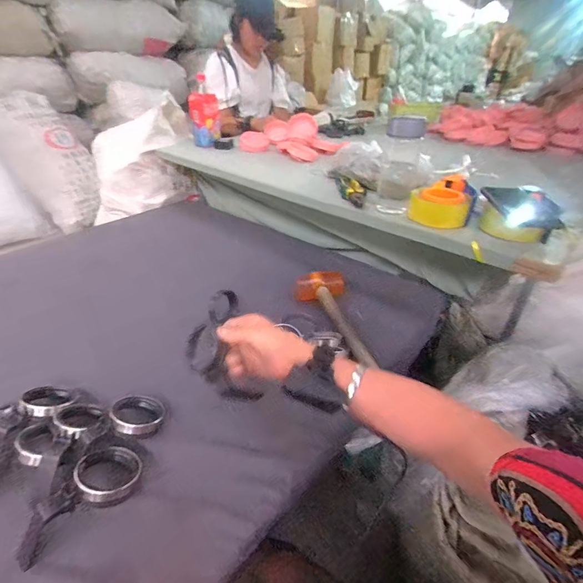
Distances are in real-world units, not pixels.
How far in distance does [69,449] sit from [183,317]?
0.869 feet

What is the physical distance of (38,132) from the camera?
5.841 ft

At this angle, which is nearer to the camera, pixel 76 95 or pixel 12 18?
pixel 12 18

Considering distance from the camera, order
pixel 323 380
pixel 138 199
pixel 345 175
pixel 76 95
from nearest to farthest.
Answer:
1. pixel 323 380
2. pixel 345 175
3. pixel 138 199
4. pixel 76 95

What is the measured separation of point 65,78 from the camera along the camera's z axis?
86.68 inches

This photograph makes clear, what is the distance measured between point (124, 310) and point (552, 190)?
142.1 centimetres

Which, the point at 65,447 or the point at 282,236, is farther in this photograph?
the point at 282,236

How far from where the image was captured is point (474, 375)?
554 mm

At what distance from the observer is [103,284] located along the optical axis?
0.637 meters

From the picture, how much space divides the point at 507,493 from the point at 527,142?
136.1 cm

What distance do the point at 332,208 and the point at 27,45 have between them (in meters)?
2.500

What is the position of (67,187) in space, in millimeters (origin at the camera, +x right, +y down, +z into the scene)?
(-1282, -593, 1923)

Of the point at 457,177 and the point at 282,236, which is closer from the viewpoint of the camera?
the point at 457,177

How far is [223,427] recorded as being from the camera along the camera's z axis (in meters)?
0.485

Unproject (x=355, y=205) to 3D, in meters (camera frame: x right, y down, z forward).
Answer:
(0.133, -0.178, 0.698)

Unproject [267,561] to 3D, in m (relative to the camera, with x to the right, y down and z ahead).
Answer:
(-0.030, 0.339, 0.422)

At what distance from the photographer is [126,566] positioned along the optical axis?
38.4 cm

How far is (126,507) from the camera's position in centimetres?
40.8

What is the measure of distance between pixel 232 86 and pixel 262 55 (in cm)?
32.1

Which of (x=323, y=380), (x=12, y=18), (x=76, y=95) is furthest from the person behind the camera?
(x=76, y=95)

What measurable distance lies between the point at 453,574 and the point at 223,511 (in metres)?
0.304

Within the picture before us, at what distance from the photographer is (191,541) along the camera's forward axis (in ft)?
1.359

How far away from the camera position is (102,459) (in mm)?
416
